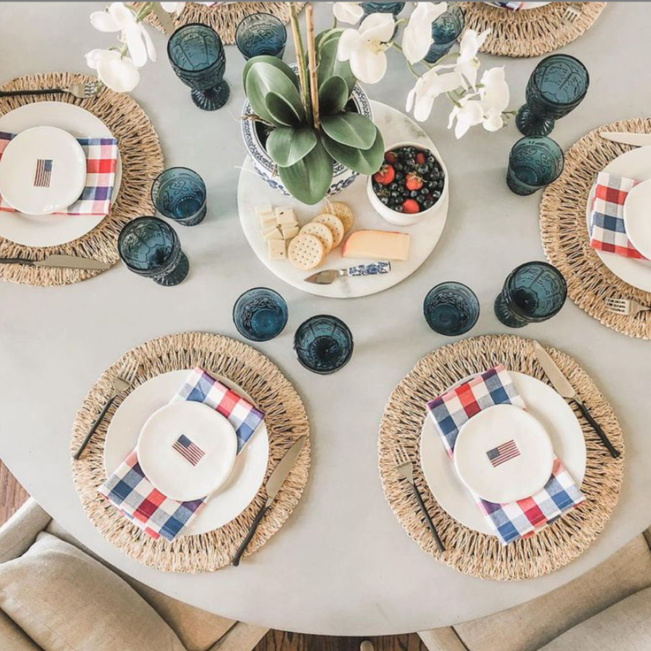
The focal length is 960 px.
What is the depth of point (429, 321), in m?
1.59
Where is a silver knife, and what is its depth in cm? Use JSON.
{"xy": [272, 492], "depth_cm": 153.3}
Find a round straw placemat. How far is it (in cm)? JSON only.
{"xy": [458, 534], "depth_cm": 152.9}
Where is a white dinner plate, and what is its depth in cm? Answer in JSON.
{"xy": [538, 409], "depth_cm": 154.5}
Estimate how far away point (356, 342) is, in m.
1.60
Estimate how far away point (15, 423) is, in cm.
159.0
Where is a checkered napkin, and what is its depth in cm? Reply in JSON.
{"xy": [510, 512], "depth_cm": 150.2}
